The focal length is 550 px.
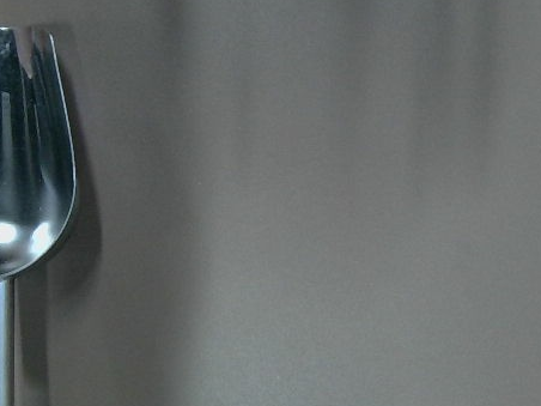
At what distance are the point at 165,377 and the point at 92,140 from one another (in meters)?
0.151

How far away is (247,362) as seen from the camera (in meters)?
0.335

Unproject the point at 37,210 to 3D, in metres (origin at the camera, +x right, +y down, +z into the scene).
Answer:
(-0.132, 0.004, 0.311)

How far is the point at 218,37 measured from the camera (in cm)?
32.5

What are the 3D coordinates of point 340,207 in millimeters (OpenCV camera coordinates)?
(41, 3, 327)

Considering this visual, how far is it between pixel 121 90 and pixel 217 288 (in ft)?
0.429

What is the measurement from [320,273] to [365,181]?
0.061 metres

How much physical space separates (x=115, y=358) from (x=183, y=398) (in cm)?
4.9

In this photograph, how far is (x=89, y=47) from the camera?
32.9 cm

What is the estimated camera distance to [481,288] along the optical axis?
12.83 inches

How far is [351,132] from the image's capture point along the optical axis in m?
0.324

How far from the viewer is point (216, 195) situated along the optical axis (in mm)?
330

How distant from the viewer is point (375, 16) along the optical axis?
32.0 cm

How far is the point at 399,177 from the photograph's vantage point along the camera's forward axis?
12.78 inches

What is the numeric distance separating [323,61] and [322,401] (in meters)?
0.203

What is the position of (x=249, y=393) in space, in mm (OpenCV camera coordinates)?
(-13, 117, 336)

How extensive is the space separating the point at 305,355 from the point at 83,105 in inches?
7.90

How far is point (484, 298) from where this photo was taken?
0.326 metres
